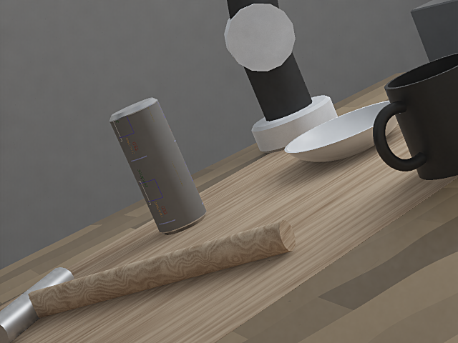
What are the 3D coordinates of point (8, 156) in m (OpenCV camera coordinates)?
(-1.037, -0.069, 4.467)

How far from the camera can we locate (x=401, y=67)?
13.987 feet

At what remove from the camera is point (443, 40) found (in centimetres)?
252.4

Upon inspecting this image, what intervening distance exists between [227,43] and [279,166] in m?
0.174

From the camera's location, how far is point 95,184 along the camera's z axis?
4469 mm

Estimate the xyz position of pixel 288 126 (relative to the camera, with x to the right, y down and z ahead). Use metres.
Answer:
(0.071, -0.054, 1.140)

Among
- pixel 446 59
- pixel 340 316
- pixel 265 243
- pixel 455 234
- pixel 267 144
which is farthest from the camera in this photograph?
pixel 267 144

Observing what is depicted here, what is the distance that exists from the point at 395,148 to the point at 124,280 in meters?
0.303

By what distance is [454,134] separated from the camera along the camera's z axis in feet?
2.435

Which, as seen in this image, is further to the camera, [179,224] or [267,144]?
[267,144]

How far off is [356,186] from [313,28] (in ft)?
11.410

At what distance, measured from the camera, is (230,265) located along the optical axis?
2.476 ft

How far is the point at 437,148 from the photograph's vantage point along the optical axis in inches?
29.55

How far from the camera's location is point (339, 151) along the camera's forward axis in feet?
3.096

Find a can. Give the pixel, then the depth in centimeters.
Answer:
(158, 166), 94.5 centimeters

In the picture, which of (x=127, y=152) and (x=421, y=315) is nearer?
(x=421, y=315)

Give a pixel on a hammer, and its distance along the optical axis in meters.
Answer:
(142, 275), 0.788 meters

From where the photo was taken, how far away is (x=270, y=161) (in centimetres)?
111.9

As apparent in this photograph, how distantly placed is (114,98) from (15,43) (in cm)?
51.7
